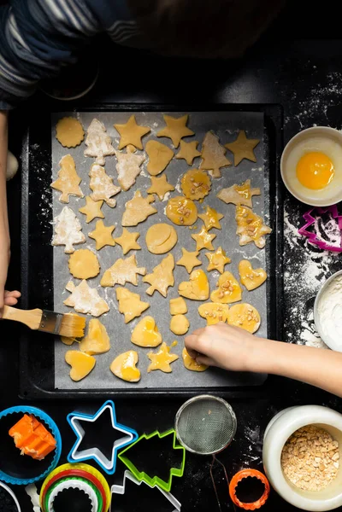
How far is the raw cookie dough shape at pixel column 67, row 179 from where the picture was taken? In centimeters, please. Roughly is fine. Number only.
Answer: 113
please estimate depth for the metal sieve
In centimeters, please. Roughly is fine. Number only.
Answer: 110
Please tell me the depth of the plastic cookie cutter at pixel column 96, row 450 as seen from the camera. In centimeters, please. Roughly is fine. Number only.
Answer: 112
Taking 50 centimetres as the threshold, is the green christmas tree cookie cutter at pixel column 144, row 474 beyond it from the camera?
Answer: Yes.
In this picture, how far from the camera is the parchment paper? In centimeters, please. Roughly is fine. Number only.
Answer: 114
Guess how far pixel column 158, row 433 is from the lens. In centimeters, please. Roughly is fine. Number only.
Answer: 111
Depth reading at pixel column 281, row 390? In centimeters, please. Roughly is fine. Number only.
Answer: 113
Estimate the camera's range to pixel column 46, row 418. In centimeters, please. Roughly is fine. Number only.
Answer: 110
